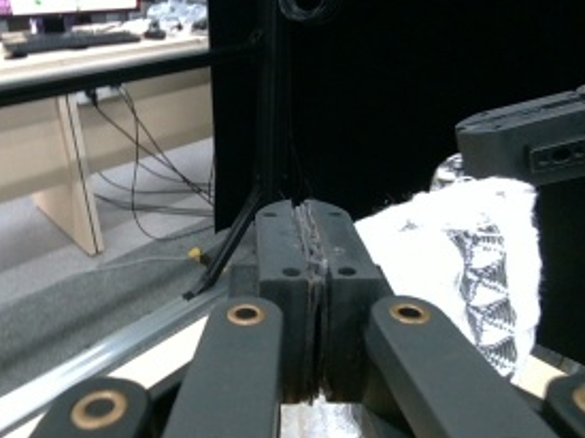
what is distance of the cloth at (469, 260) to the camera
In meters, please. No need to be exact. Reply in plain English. The cloth at (469, 260) sits about 0.1 m away.
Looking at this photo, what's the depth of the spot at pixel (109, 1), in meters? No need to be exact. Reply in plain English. Roughly 1.6 m from the viewpoint.
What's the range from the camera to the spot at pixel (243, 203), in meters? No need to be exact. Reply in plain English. The spot at pixel (243, 203) sits about 1.6 m away.
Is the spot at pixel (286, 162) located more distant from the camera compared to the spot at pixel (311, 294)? yes
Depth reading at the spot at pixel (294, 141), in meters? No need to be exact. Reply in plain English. 1.5 m from the camera.
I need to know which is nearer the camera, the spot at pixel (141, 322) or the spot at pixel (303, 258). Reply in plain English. It's the spot at pixel (303, 258).
